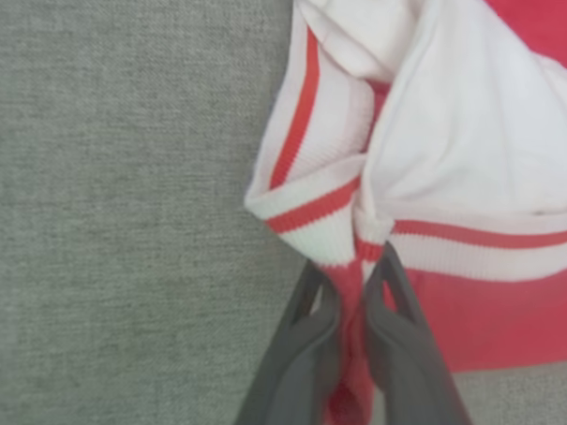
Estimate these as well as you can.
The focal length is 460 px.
Is pixel (162, 245) at less than 71 mm from the camera?
No.

Checking: how far is pixel (212, 347) from my camera right now?
142 mm.

How much farther off is pixel (139, 26) than pixel (376, 44)?
21 mm.

